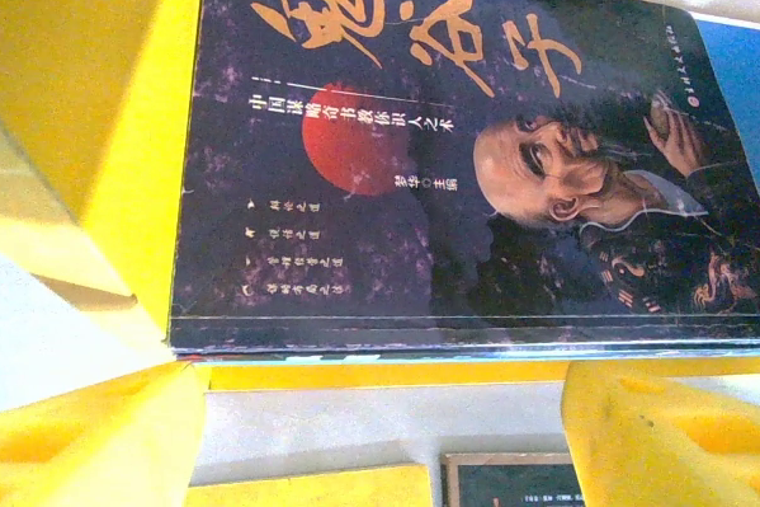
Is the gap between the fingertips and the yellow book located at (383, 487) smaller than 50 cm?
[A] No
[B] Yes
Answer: B
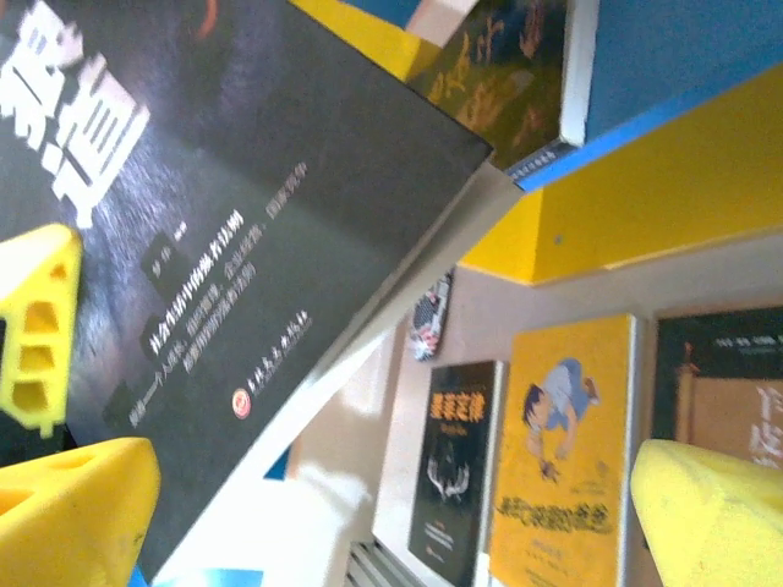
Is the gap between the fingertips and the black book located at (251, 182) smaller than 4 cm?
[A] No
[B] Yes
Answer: A
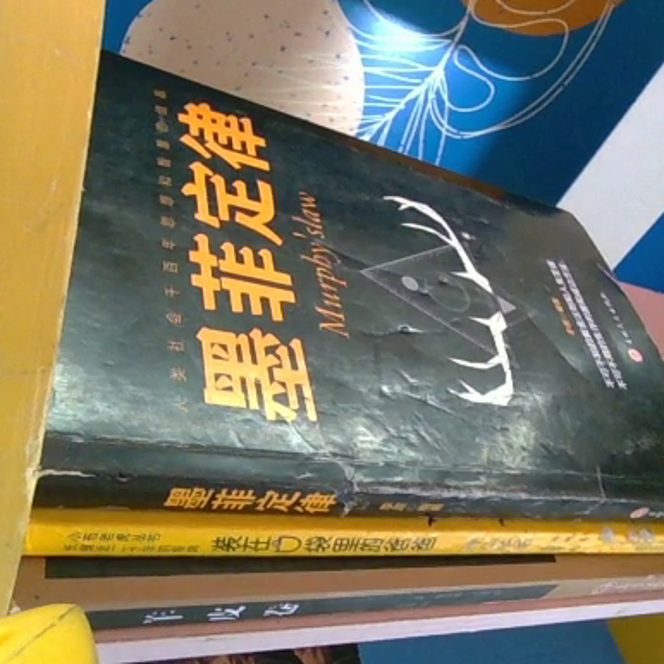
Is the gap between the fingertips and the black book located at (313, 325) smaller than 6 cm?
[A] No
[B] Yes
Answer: A
